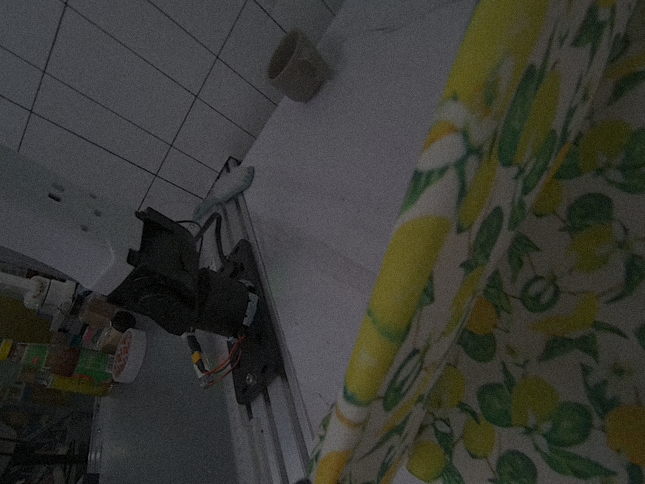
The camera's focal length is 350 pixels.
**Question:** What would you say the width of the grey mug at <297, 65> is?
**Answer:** 77 mm

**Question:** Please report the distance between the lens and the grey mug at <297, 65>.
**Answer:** 414 mm

